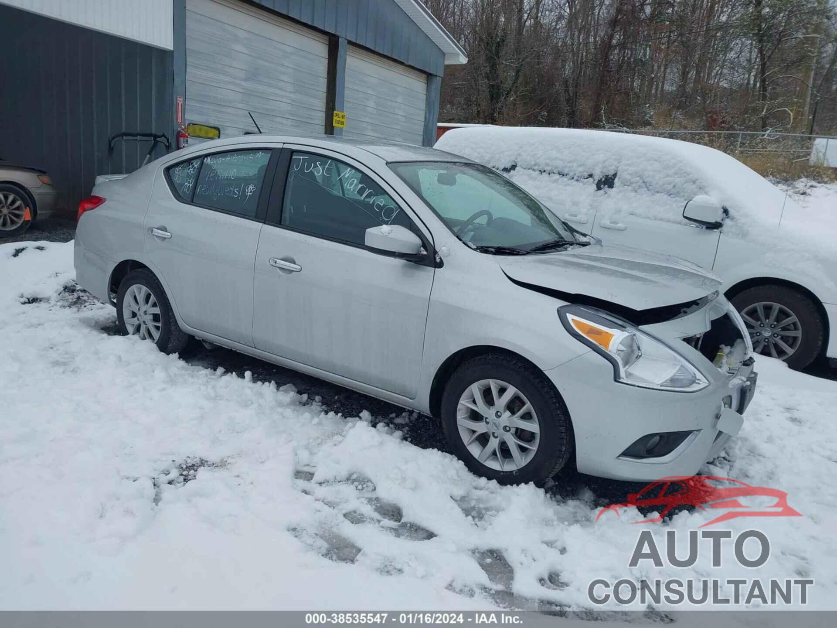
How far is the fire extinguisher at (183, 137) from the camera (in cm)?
888.3
